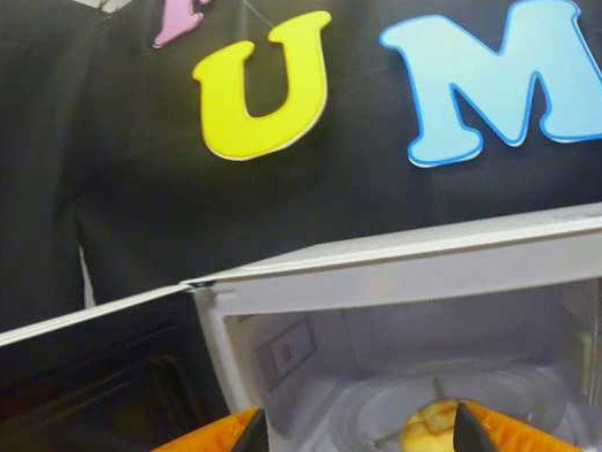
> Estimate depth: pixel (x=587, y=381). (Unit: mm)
The camera is 204 millimeters from pixel (x=587, y=381).
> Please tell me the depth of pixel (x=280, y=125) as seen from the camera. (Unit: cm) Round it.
The camera is 62 centimeters from pixel (x=280, y=125).
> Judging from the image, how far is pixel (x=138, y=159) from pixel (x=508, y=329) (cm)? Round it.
The distance is about 78 centimeters.
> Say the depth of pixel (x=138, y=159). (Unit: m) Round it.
I'd say 0.77 meters.
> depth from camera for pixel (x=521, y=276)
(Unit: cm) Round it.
15 centimeters, roughly.
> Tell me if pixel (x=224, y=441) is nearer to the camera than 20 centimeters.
Yes.
